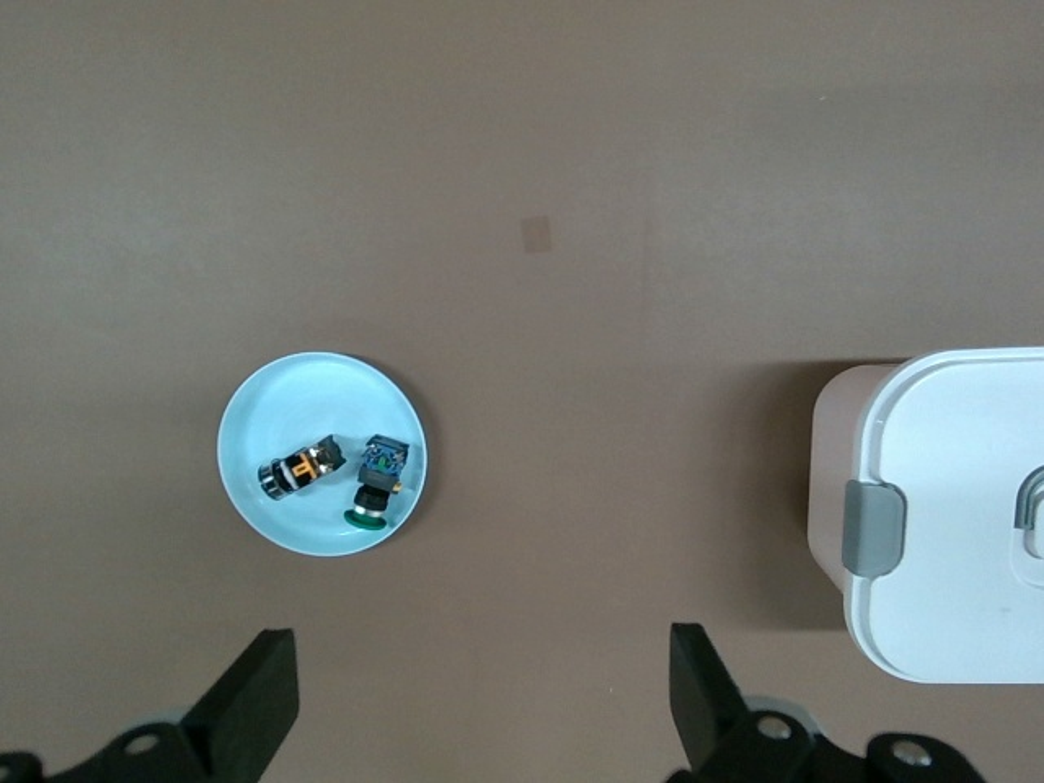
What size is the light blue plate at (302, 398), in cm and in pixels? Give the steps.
Real size ≈ 18.5 cm
Edges: (217, 454), (426, 454)
Apparent size = 426 − 217 = 209 px
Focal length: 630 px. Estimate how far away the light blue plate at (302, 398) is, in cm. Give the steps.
Distance from the camera = focal length × real size / apparent size = 630 × 18.5 / 209 = 55.8 cm
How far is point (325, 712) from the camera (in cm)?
61.1
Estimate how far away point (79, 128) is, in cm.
53.1
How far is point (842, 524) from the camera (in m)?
0.434
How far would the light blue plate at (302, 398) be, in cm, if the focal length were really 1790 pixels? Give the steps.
Distance from the camera = focal length × real size / apparent size = 1790 × 18.5 / 209 = 158.4 cm
